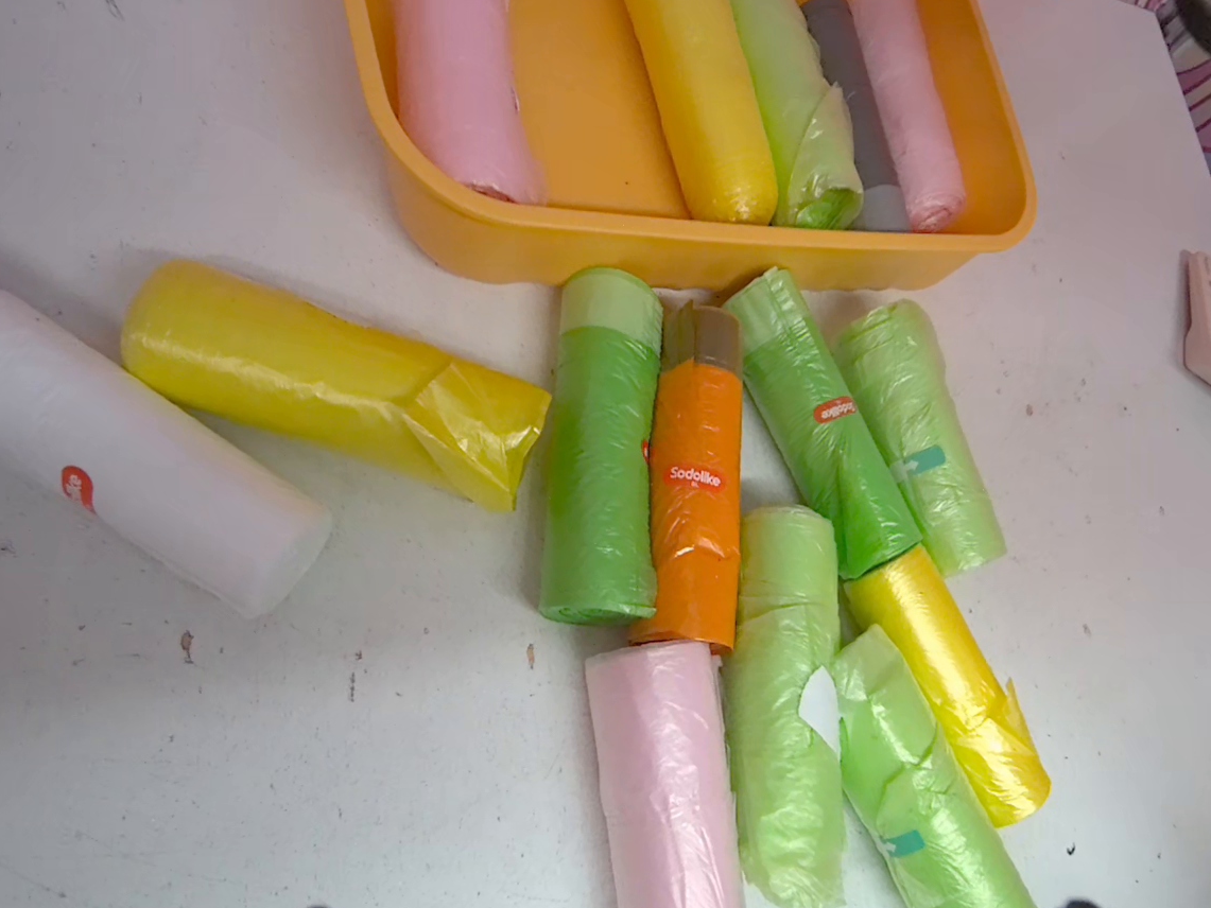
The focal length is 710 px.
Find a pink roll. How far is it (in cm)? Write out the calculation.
Position in the image: (653, 694)
Endpoints: (609, 845), (734, 828)
Apparent size = sqrt((734 - 609)**2 + (845 - 828)**2) = 126 px
True size ~ 4.8 cm
Distance = focal length * true size / apparent size = 710 * 4.8 / 126 = 27.0 cm
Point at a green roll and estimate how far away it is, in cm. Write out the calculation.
Position in the image: (956, 879)
Endpoints: (877, 845), (972, 794)
Apparent size = sqrt((972 - 877)**2 + (845 - 794)**2) = 108 px
True size ~ 4.7 cm
Distance = focal length * true size / apparent size = 710 * 4.7 / 108 = 30.9 cm
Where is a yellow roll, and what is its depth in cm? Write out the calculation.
Position in the image: (900, 600)
Endpoints: (880, 569), (1035, 809)
Apparent size = sqrt((1035 - 880)**2 + (809 - 569)**2) = 286 px
True size ~ 12.9 cm
Distance = focal length * true size / apparent size = 710 * 12.9 / 286 = 32.0 cm
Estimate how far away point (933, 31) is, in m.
0.431
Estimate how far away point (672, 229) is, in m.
0.294
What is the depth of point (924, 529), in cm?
35.9
